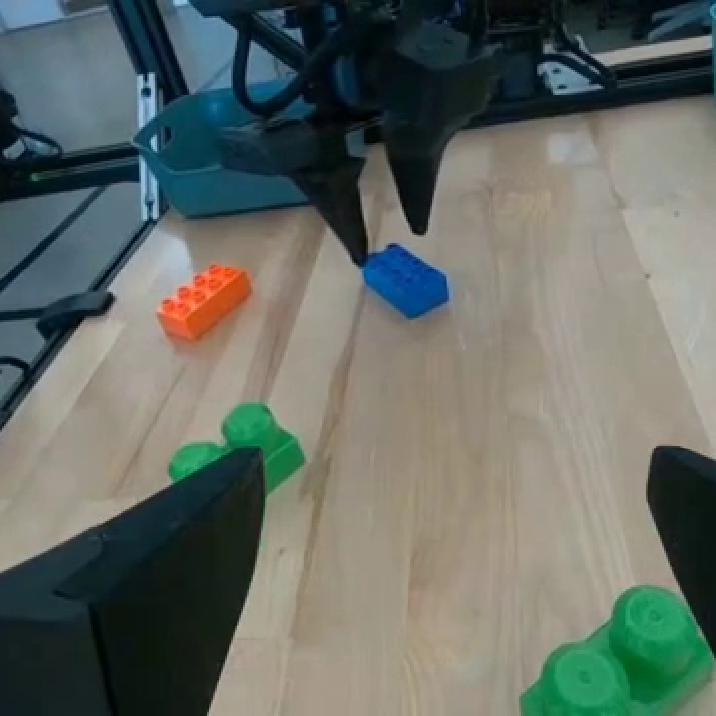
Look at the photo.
- Discarding the one that sits lower in the picture, which of the orange block at (203, 301) or the small green block at (253, 430) is kept?
- the orange block
- A graduated filter darkens the photo progressively toward its top edge. Which of the small green block at (253, 430) or the orange block at (203, 301) gets darkened more?
- the orange block
- If a plan requires the orange block at (203, 301) to be right of the gripper in the camera view, is that requirement met?
- no
